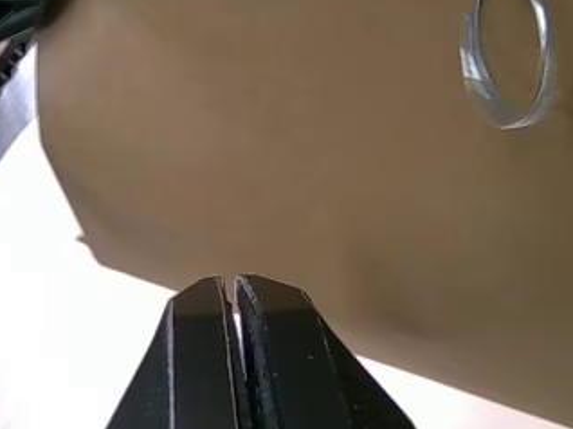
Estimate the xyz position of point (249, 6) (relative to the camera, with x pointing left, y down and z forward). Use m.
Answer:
(0.006, -0.032, 0.111)

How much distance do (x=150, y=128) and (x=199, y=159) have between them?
13mm

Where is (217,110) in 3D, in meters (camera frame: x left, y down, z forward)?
(0.012, -0.018, 0.126)

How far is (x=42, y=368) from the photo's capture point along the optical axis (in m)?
0.38

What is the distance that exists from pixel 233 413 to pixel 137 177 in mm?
90

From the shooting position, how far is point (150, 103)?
0.14 meters

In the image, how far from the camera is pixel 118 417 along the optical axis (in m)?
0.07

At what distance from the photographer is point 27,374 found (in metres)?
0.39

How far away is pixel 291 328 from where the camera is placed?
77 millimetres

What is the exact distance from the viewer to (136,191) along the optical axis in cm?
15.1

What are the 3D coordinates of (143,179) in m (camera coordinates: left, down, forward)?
(0.030, -0.007, 0.147)

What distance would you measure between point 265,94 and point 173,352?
5.6 centimetres

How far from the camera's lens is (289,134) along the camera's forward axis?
0.12 metres

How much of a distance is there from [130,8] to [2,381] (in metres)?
0.33

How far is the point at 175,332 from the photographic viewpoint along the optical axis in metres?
0.08

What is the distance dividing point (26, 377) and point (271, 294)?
1.126 ft

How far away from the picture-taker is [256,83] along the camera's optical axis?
0.384 feet
